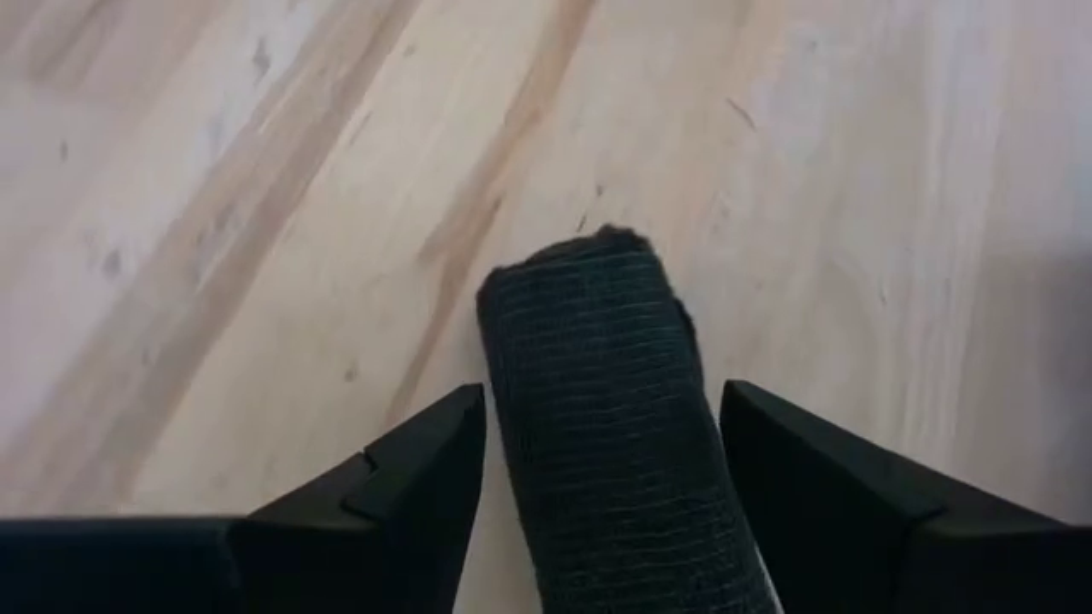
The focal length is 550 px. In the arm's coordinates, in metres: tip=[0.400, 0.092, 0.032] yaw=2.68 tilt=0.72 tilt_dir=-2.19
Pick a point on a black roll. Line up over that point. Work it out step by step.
Black roll: pixel (606, 427)
Spot straight below the gripper: (600, 402)
Gap right in the picture ≈ 0.000 m
Gap up in the picture ≈ -0.006 m
Picture right, in the arm's axes = (cos(yaw), sin(yaw)) = (cos(2.68), sin(2.68)) = (-0.895, 0.445)
Picture up, in the arm's axes = (-sin(yaw), cos(yaw)) = (-0.445, -0.895)
Move = gap right × picture right + gap up × picture up = 0.000 × (-0.895, 0.445) + (-0.006) × (-0.445, -0.895) = (0.003, 0.005) m
New position = tip + move = (0.400, 0.092) + (0.003, 0.005) = (0.403, 0.097) m
Length of the move = √(0.003² + 0.005²) = 0.006 m
Lined up already (within 0.02 m)? 0.006 < 0.02, so yes
